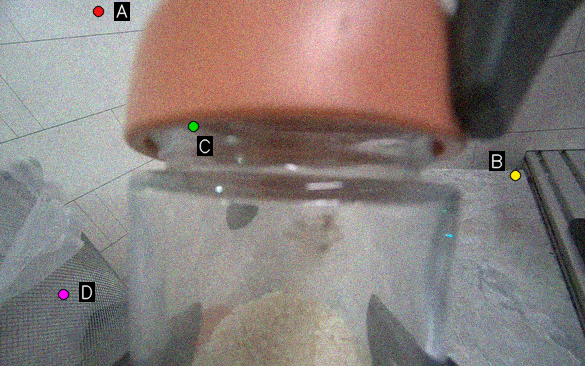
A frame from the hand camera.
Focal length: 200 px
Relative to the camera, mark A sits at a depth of 0.452m.
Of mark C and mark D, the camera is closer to mark C.
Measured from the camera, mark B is 0.389m away.
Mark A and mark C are 0.652m apart.
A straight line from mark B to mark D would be 0.723m long.
